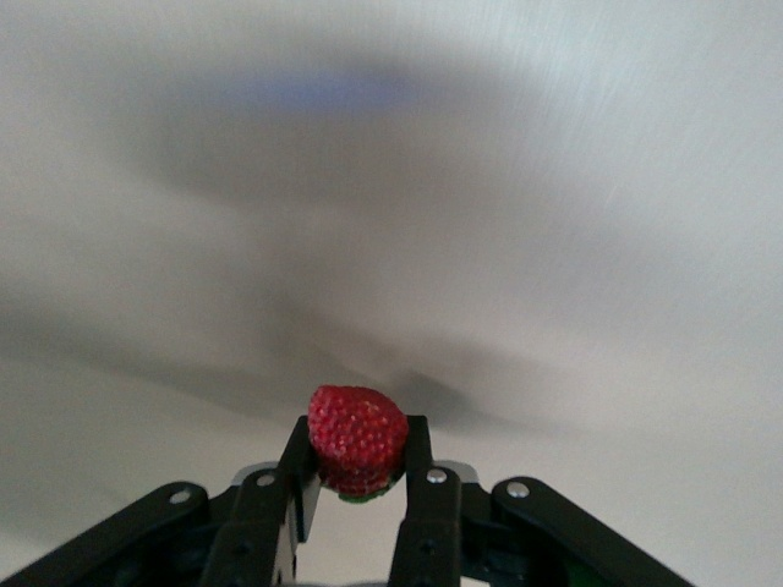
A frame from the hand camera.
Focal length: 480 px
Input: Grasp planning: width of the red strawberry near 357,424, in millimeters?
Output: Around 25 mm
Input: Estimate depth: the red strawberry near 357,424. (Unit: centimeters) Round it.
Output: Around 13 cm
